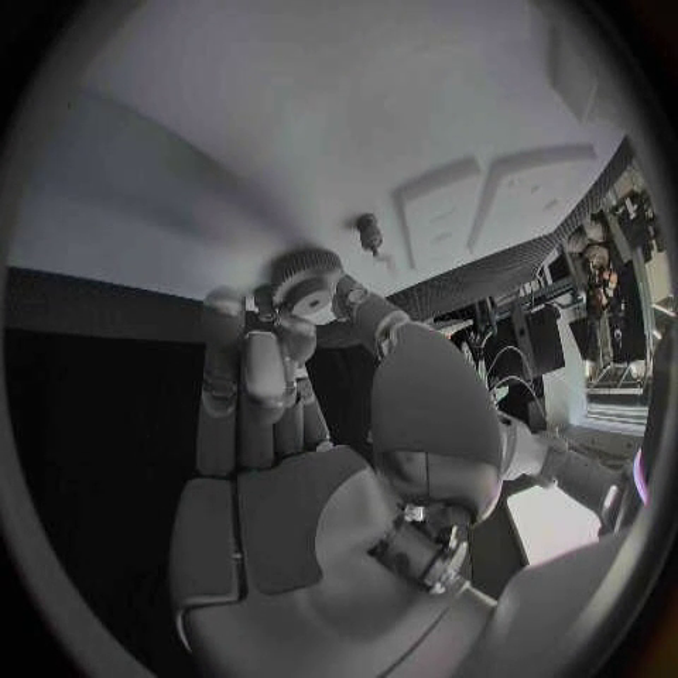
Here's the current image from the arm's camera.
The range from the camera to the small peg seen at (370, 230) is 104 millimeters.
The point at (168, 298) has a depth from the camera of 119 millimeters.
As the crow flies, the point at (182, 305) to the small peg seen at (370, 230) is 162 millimeters.
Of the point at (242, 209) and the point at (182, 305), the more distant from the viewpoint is the point at (182, 305).
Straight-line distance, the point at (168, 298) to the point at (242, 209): 102 millimeters.
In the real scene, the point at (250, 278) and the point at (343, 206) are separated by 83 millimeters, point to point.
